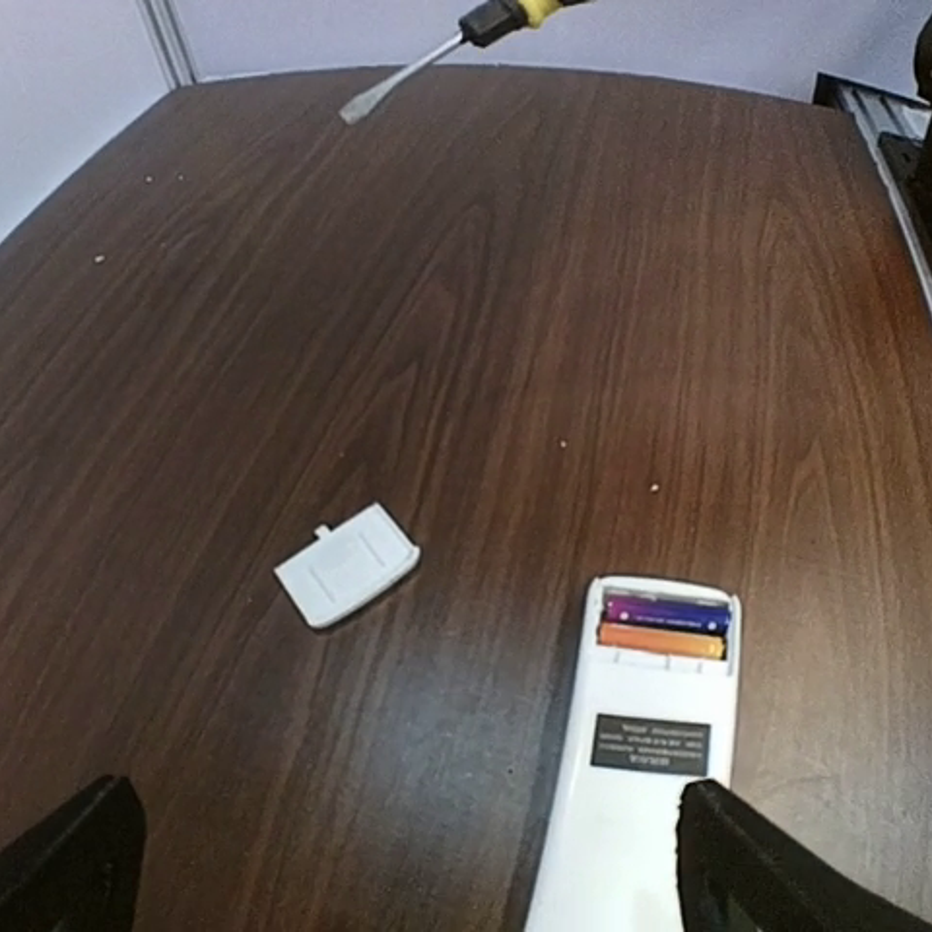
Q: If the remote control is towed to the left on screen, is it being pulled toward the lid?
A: yes
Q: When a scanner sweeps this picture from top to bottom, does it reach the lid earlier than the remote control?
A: yes
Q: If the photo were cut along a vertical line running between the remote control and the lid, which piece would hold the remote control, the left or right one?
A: right
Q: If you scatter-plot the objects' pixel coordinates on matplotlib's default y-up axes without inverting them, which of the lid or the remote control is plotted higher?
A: the remote control
